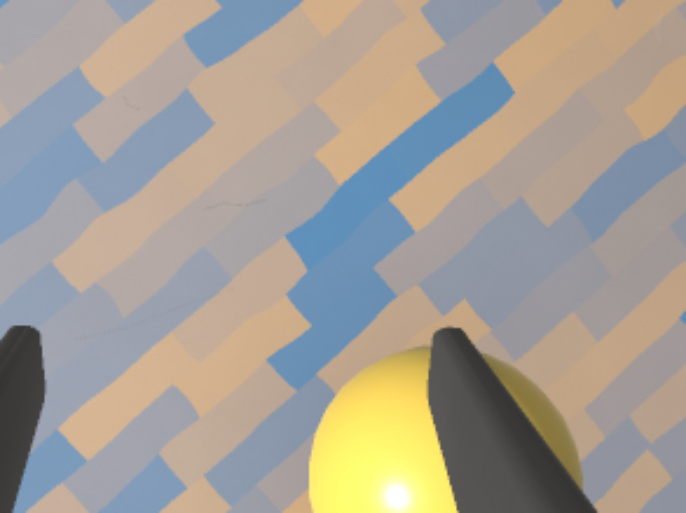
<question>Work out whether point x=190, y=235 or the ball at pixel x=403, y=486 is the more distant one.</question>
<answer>Point x=190, y=235 is the more distant one.</answer>
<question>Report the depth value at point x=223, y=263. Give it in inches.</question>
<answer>9.6 inches, roughly.</answer>
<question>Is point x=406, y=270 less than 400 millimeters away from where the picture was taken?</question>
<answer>yes</answer>
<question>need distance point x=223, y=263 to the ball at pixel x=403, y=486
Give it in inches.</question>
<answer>My estimate is 3.3 inches.</answer>
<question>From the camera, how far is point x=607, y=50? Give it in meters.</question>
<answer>The camera is 0.271 meters from point x=607, y=50.</answer>
